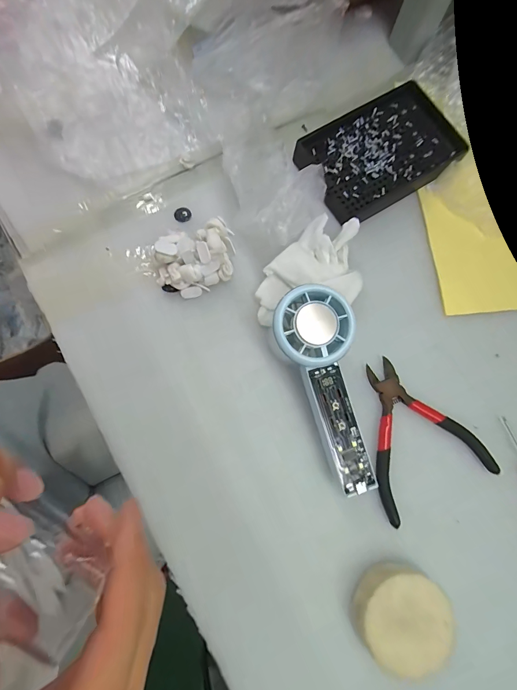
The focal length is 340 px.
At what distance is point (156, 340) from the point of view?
11.42 inches

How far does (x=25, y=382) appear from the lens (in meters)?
0.379

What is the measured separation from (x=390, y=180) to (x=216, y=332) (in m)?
0.212

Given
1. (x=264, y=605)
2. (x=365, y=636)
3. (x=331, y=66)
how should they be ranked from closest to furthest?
1. (x=365, y=636)
2. (x=264, y=605)
3. (x=331, y=66)

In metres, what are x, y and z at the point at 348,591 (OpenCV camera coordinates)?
(0.067, 0.183, 0.254)

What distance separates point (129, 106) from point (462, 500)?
17.50 inches

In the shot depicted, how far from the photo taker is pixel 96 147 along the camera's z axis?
302 millimetres

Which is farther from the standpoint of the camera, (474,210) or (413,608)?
(474,210)

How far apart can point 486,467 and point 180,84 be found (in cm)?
42.7

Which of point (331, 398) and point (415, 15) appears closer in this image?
point (331, 398)

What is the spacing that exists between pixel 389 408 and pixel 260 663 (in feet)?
0.684

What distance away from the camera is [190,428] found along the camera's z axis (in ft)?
0.929

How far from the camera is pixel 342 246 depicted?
0.293 metres

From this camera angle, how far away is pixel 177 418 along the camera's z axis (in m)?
0.284

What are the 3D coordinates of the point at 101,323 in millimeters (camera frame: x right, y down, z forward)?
(-130, -18, 282)

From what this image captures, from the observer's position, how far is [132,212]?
31.2 cm

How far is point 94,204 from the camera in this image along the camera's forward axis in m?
0.312

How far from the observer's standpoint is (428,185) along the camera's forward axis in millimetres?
323

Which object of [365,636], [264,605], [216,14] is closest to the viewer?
[365,636]

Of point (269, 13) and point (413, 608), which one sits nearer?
point (413, 608)

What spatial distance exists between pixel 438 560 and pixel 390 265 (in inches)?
9.53

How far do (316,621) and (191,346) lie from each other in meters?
0.230

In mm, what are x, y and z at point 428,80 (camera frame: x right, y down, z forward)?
(167, -260, 336)
